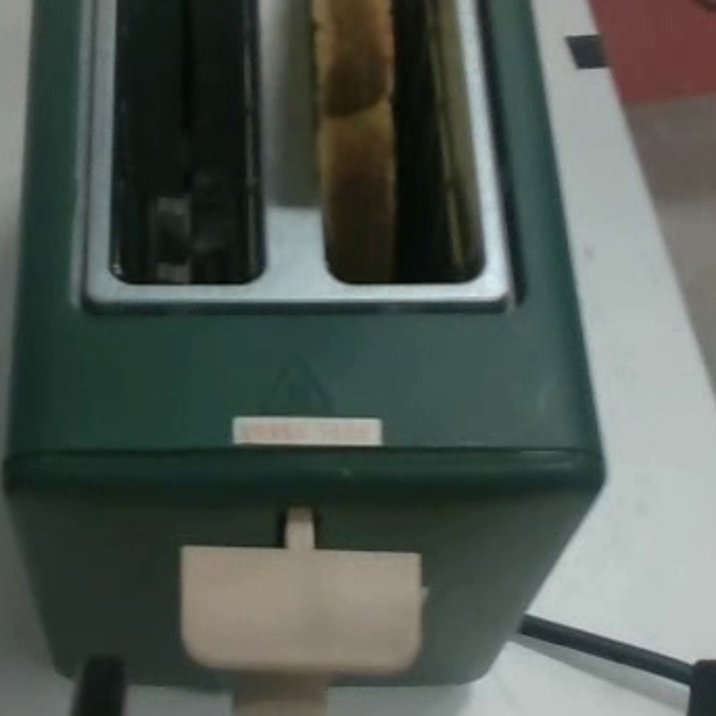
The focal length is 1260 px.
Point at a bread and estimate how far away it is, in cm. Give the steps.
Location: (366, 105)
Endpoints: (319, 125), (394, 122)
Span in the image = sqrt((394 - 319)^2 + (125 - 122)^2) = 75 px
True span ≈ 1.6 cm
Distance from the camera = focal length * true span / span in the image = 1260 * 1.6 / 75 = 26.9 cm
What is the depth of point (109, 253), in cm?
28.4
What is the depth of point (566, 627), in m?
0.406
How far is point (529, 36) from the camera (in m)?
0.313
